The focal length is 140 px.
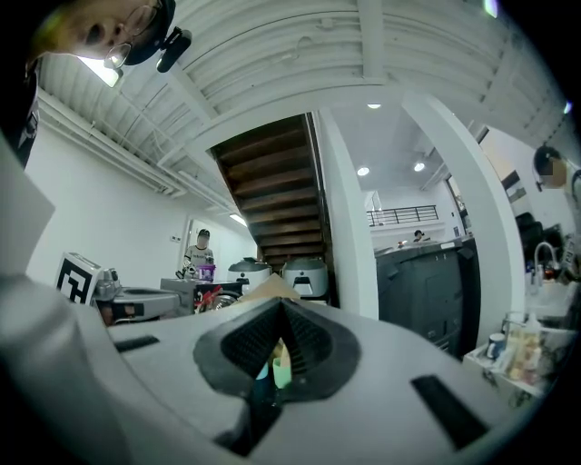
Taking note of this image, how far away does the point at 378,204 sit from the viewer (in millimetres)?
5651

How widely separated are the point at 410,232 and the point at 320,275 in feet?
16.395

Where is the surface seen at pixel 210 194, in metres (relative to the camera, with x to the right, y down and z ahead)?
(-1.332, -0.674, 2.260)

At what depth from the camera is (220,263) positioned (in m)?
3.021

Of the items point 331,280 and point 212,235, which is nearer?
point 331,280

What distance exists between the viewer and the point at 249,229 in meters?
2.298

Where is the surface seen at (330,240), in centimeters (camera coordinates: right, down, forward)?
(84.0, 14.6, 238.7)

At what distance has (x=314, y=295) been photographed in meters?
1.288

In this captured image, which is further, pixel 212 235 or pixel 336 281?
pixel 212 235

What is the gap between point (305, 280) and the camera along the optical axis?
137.9 cm

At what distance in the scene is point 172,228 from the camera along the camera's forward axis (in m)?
2.087

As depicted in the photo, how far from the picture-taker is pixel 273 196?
1924 mm

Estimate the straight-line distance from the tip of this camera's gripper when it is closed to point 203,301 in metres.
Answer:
0.915

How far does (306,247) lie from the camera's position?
2447 millimetres

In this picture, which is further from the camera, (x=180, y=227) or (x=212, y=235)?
(x=212, y=235)

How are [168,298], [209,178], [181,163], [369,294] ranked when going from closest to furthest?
[168,298]
[369,294]
[181,163]
[209,178]

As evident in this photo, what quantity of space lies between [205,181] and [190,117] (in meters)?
1.151

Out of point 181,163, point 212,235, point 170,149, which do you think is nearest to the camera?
point 170,149

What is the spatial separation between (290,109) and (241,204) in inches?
56.32

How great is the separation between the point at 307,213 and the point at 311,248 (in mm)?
745

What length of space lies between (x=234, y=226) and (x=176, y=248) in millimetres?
1655

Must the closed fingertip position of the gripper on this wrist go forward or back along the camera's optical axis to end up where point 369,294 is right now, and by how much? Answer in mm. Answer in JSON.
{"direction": "forward", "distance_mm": 452}

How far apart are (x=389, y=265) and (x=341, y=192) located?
0.535m

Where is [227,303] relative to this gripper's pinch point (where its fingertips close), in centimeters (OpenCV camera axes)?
(-36.0, 41.2, 68.8)

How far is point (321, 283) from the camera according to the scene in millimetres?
1359

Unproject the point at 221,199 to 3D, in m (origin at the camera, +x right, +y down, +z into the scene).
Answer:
(-1.164, -0.615, 2.410)

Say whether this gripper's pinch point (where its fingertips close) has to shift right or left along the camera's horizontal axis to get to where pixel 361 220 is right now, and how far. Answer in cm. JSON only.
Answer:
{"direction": "right", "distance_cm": 41.6}
